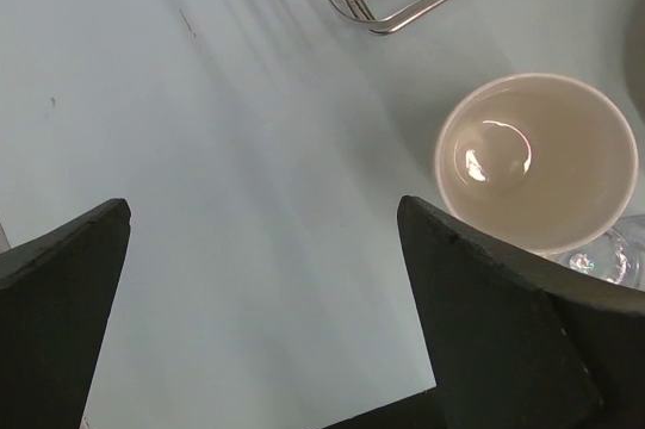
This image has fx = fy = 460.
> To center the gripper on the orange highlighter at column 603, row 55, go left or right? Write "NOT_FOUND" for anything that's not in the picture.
NOT_FOUND
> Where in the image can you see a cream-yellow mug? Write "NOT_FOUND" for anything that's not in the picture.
column 535, row 161
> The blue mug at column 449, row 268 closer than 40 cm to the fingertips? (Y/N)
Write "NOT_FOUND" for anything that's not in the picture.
NOT_FOUND
